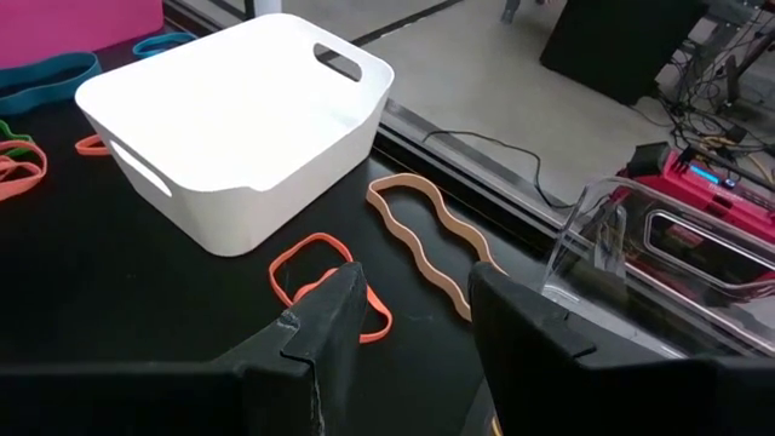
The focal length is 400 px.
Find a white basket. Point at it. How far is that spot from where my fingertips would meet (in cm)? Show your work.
Where the fingertips would meet: at (424, 283), depth ≈ 10.9 cm
White basket: at (242, 115), depth ≈ 35.2 cm
Ahead = object depth - fingertip depth = 35.2 - 10.9 = 24.3 cm
Right of the fingertips ≈ -13.9 cm
Down from the fingertips ≈ -10.8 cm
Total distance = sqrt(ahead^2 + right^2 + down^2) = sqrt(24.3^2 + (-13.9)^2 + (-10.8)^2) = 30.0 cm
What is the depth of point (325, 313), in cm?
7.3
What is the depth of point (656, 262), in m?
0.261
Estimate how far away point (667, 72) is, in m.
2.258
